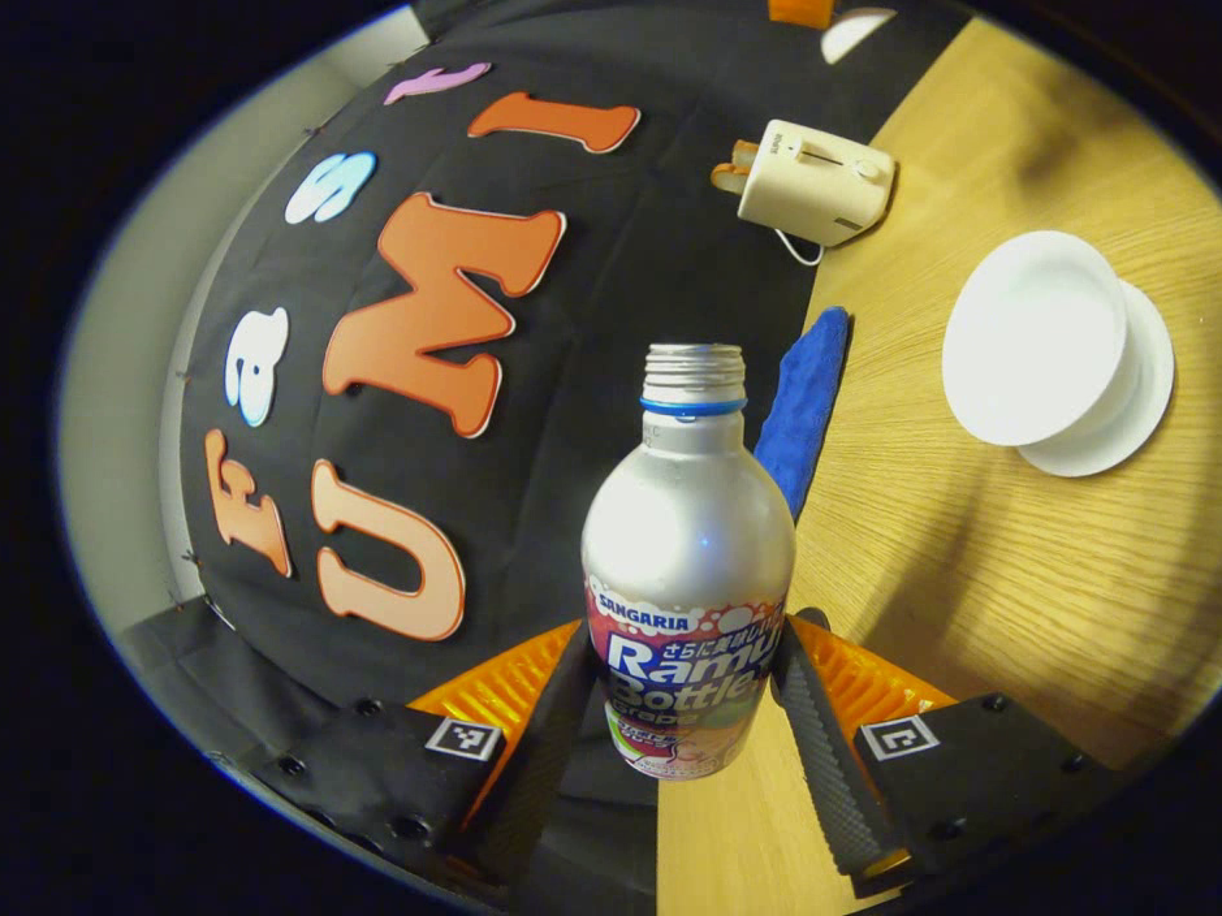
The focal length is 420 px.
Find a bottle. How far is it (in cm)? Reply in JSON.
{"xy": [690, 540], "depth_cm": 9.5}
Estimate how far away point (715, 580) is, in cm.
9.4
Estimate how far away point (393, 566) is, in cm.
48.6
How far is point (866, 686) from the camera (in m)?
0.09
